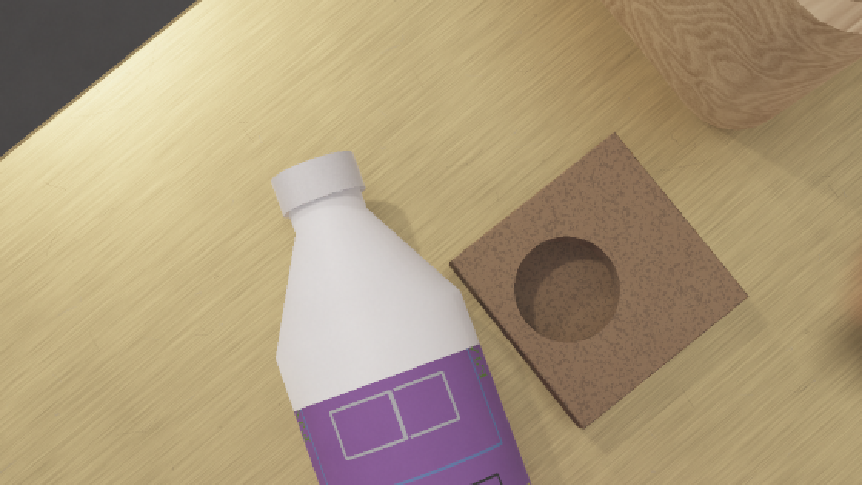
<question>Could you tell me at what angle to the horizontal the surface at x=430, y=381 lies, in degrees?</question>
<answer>23°</answer>
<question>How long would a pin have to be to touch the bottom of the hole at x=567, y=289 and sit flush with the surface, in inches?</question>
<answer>0.6 inches</answer>
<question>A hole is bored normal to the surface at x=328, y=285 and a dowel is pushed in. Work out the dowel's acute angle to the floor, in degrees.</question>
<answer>57°</answer>
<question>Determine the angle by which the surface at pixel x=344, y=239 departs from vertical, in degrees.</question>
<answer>61°</answer>
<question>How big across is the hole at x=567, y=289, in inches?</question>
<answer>1.5 inches</answer>
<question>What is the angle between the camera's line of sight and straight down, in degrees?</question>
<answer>6°</answer>
